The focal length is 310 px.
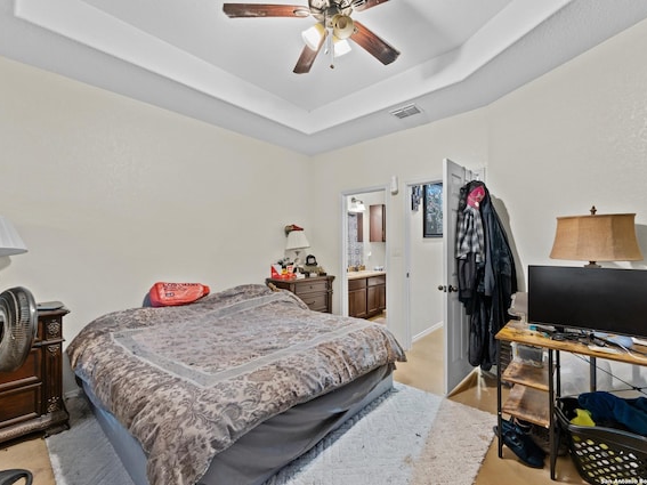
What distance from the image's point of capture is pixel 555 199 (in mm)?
2357

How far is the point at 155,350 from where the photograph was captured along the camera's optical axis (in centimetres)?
198

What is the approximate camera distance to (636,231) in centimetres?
185

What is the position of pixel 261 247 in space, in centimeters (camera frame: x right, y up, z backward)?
(-80, -6, -404)

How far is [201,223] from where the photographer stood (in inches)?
136

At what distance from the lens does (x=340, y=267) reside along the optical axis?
14.3ft

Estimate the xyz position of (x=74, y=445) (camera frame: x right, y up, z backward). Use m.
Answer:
(-1.60, -1.31, -2.03)

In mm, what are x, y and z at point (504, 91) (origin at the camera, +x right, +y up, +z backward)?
(1648, 1362, -2711)

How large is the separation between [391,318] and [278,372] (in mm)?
2518

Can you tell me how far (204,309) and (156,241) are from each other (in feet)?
2.86

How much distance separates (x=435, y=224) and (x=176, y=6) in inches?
153

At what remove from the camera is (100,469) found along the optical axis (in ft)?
5.93

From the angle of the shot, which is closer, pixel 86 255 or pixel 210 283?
pixel 86 255

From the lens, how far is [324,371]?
6.09ft

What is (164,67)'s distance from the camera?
2.58 meters

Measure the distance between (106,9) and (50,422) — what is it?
2886 millimetres

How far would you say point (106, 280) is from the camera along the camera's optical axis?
283cm

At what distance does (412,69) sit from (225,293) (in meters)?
2.90

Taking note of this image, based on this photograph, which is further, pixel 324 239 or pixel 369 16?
pixel 324 239

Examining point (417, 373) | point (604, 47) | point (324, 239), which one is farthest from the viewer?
point (324, 239)

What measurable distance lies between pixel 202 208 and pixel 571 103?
3502 millimetres

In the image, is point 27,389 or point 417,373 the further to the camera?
point 417,373

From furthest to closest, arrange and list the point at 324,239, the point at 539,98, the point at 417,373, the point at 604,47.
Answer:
the point at 324,239 → the point at 417,373 → the point at 539,98 → the point at 604,47
